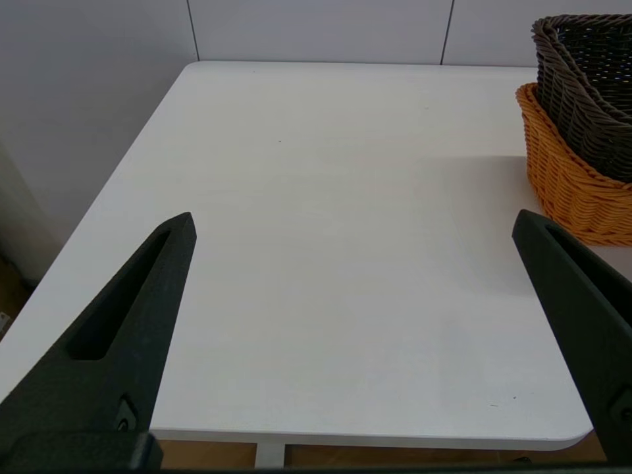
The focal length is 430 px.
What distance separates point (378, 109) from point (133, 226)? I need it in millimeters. 352 millimeters.
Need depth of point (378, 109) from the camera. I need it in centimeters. 58.1 centimeters.
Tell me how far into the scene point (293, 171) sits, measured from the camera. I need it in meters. 0.477 meters.
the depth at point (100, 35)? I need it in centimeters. 66.1 centimeters.
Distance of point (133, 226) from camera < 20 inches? Yep.
